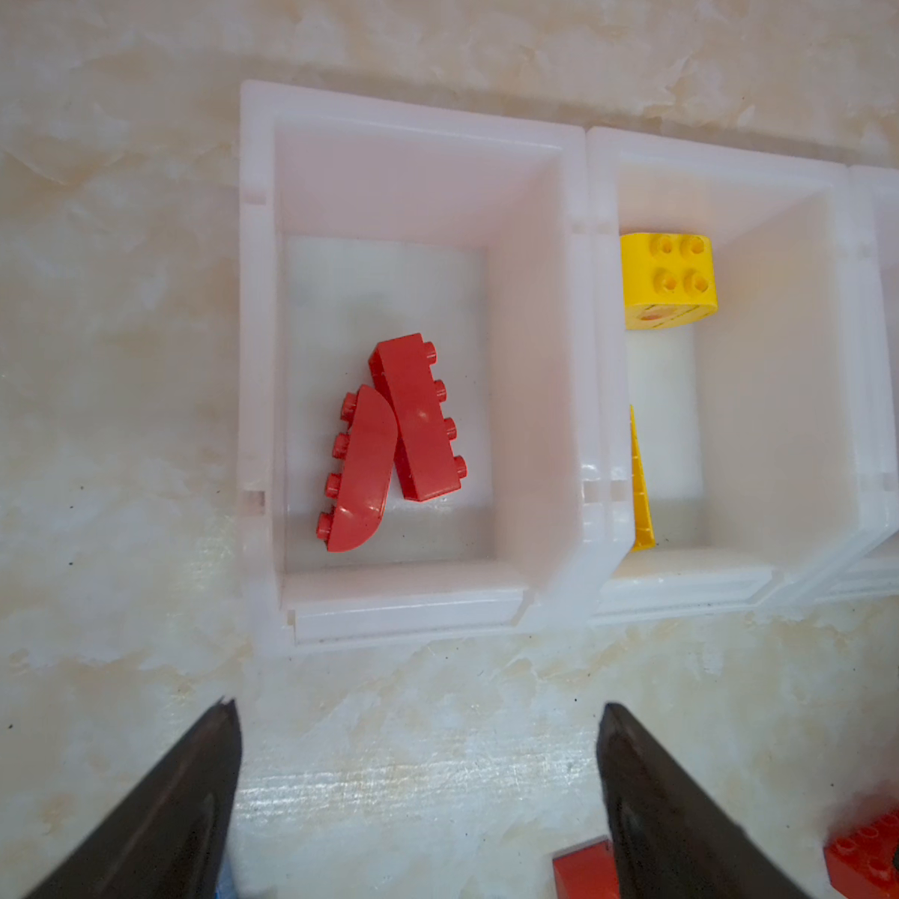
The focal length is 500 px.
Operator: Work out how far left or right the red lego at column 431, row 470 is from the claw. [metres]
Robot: 0.007 meters to the right.
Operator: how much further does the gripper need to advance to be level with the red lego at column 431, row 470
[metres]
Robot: 0.120 meters.
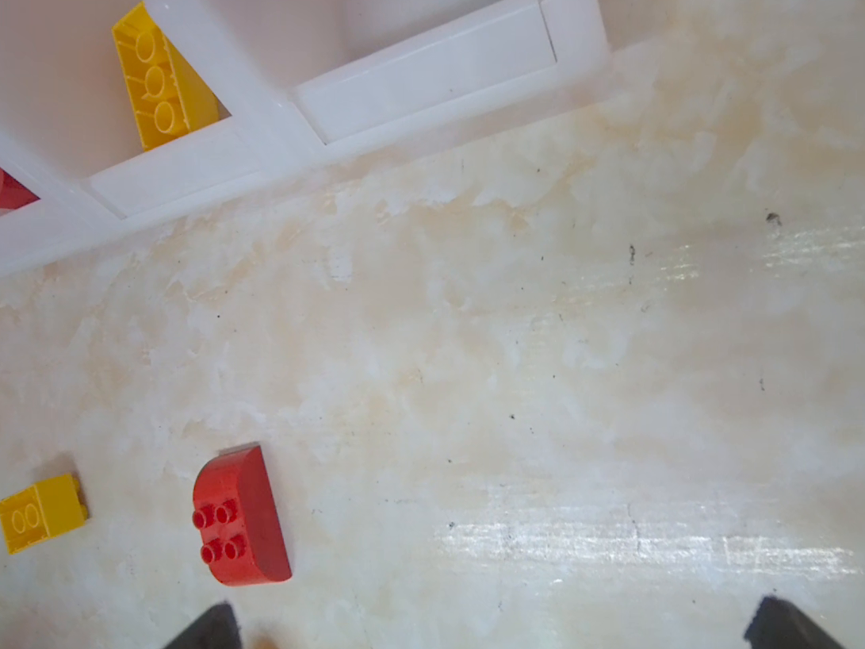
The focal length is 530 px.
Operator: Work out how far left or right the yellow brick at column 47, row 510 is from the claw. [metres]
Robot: 0.260 meters to the left.
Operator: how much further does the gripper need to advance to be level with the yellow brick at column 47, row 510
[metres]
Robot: 0.175 meters.
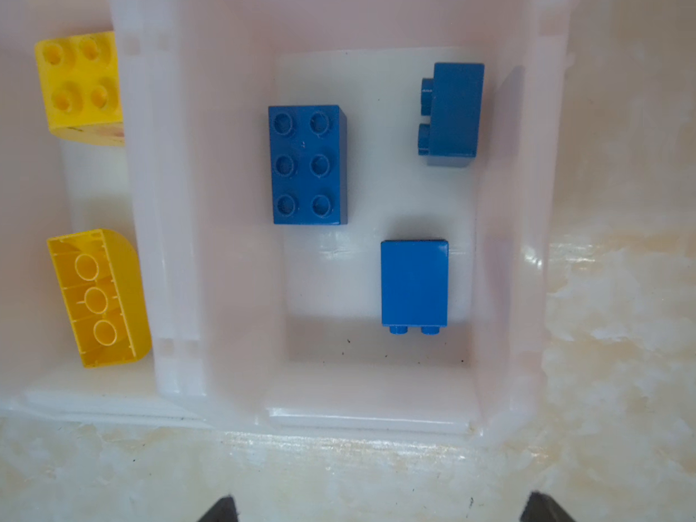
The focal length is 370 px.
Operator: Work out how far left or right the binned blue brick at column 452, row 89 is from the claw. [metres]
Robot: 0.030 meters to the right.
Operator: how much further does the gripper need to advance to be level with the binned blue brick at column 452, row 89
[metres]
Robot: 0.104 meters.
